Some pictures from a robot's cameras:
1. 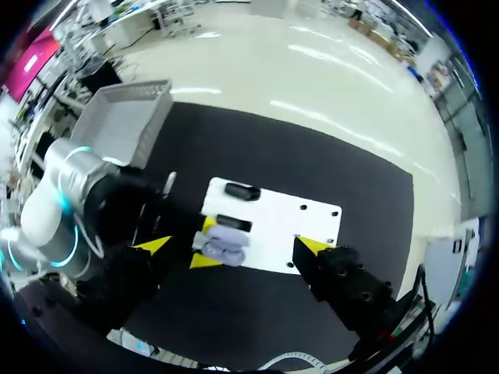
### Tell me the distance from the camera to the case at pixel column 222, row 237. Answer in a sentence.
The scene depth at the case at pixel column 222, row 237 is 6.4 inches.

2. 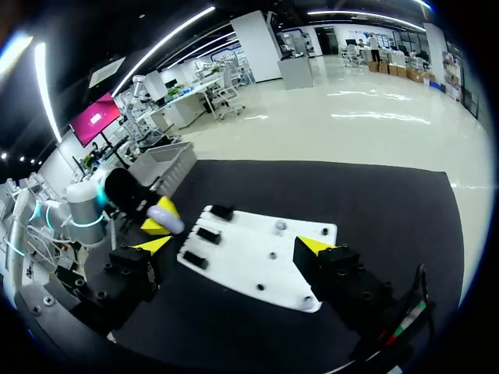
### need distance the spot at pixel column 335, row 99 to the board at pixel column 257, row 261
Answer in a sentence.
The segment joining the spot at pixel column 335, row 99 and the board at pixel column 257, row 261 has a length of 122.1 inches.

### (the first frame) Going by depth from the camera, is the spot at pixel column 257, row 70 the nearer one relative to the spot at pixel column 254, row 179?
no

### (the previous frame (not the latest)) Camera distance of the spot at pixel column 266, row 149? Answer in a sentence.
From the lens, the spot at pixel column 266, row 149 is about 14.0 inches away.

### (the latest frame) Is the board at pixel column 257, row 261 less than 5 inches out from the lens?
no

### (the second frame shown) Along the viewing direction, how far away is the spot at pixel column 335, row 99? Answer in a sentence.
The spot at pixel column 335, row 99 lies at roughly 91.2 inches from the camera.

